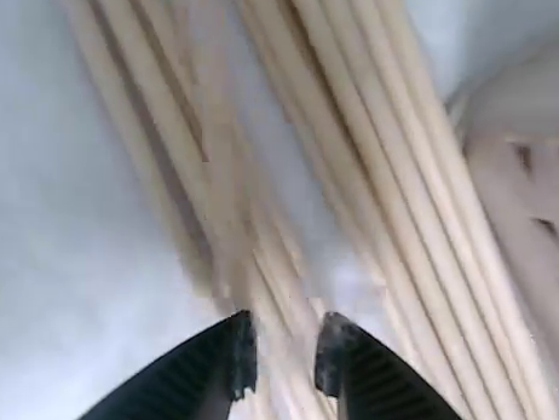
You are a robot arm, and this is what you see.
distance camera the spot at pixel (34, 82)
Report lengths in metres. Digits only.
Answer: 0.126
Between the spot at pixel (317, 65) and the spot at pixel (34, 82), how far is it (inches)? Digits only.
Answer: 2.5
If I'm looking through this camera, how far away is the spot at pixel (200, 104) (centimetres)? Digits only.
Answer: 12.9
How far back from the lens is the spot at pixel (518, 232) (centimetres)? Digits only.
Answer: 12.9
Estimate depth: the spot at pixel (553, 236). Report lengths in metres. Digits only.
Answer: 0.114
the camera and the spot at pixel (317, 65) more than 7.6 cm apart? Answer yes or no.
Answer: Yes
